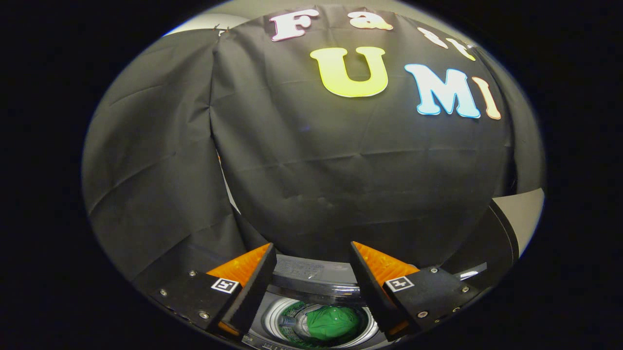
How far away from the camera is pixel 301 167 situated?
0.67 meters

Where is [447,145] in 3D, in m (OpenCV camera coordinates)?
(0.582, -0.186, 0.507)

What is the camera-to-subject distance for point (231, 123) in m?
0.55

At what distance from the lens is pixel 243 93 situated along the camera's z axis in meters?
0.52

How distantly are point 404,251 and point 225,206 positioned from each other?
3.265 feet

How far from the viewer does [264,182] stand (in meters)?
0.67

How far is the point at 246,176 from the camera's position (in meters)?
0.64

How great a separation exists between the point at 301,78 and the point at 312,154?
390 millimetres

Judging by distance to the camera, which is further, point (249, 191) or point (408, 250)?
point (408, 250)

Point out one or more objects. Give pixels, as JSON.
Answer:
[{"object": "washing machine", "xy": [311, 279]}]

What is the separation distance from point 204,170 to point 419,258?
1.31 m

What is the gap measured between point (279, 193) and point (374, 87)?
67.4 cm

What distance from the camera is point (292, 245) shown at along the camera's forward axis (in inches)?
31.82

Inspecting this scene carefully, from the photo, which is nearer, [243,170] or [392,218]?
[243,170]

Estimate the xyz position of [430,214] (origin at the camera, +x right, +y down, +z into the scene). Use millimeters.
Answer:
(585, 190, 642)

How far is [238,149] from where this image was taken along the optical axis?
1.966ft

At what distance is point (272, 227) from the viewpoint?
0.76 meters

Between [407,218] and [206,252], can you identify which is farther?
[407,218]
